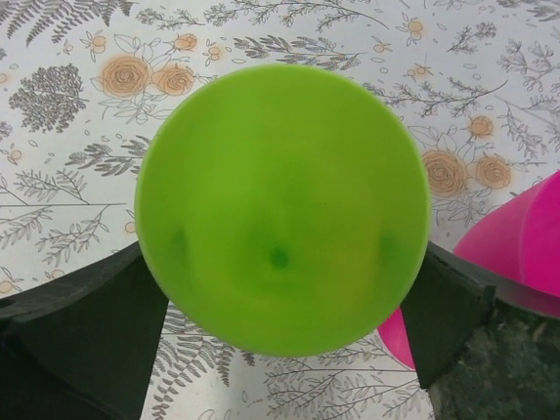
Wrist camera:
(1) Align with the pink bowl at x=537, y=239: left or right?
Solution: right
